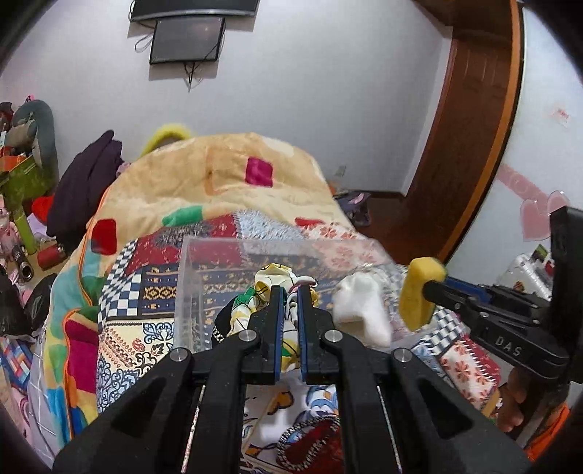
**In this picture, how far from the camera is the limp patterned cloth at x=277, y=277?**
Depth: 14.5 cm.

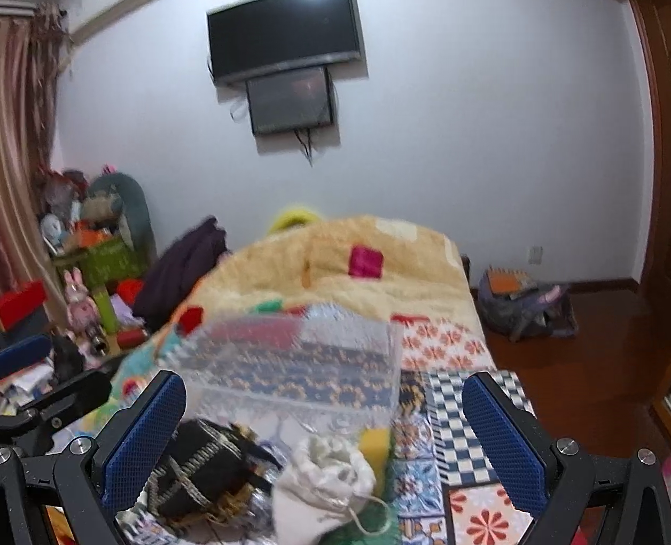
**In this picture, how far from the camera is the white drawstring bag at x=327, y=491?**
Depth: 18.4 cm.

